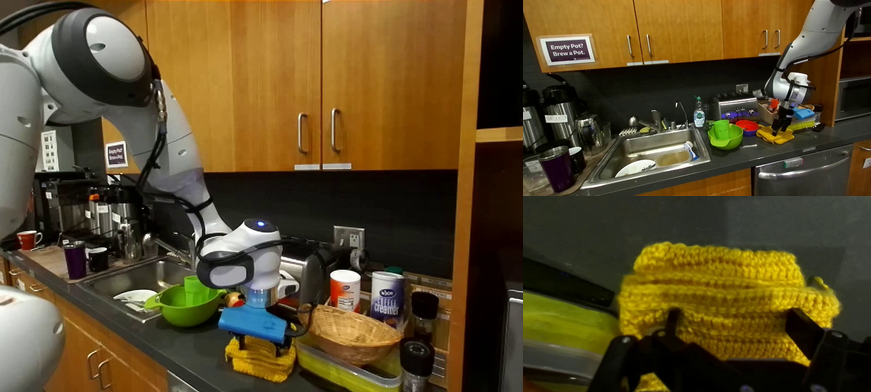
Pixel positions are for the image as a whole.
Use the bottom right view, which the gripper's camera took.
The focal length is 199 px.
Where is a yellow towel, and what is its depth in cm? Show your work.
Position in the image: (719, 299)
Endpoints: (618, 294), (839, 312)
Apparent size = √((839 - 618)² + (312 - 294)²) = 222 px
Real size ≈ 17.2 cm
Depth = focal length × real size / apparent size = 199 × 17.2 / 222 = 15.4 cm
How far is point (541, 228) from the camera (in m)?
0.142
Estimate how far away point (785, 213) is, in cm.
15.2
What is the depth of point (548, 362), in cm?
11.2
